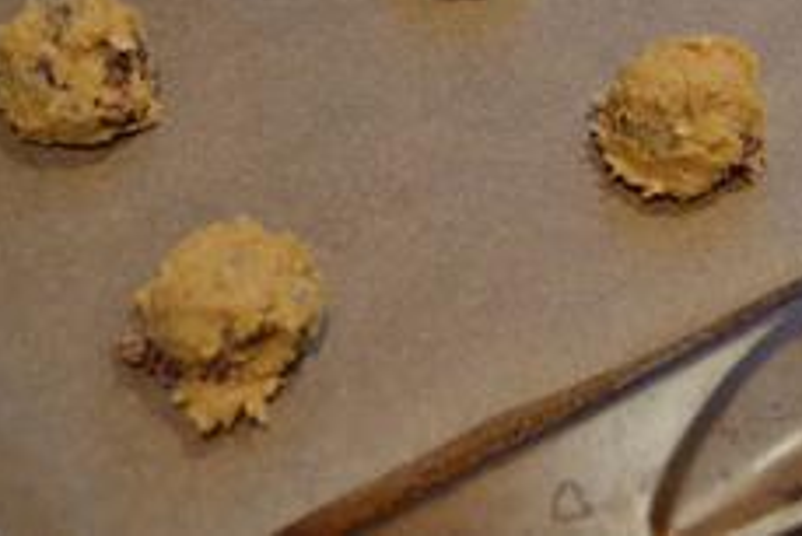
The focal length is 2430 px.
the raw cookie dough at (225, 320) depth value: 551 millimeters
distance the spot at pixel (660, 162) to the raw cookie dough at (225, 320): 117 millimeters
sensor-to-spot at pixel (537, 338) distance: 572 millimeters
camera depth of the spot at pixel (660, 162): 600 millimeters
